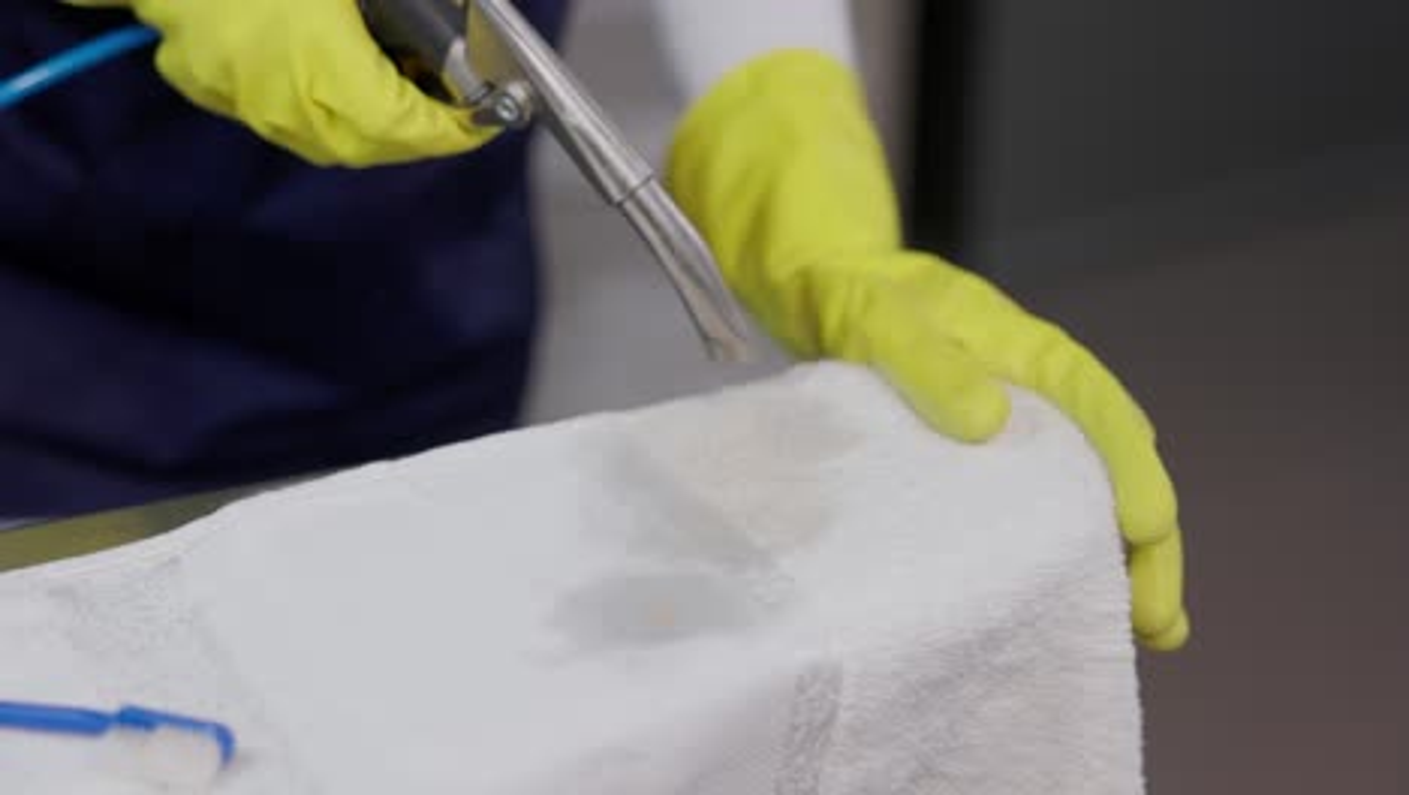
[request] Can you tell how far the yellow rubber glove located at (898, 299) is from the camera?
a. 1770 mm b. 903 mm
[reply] b.
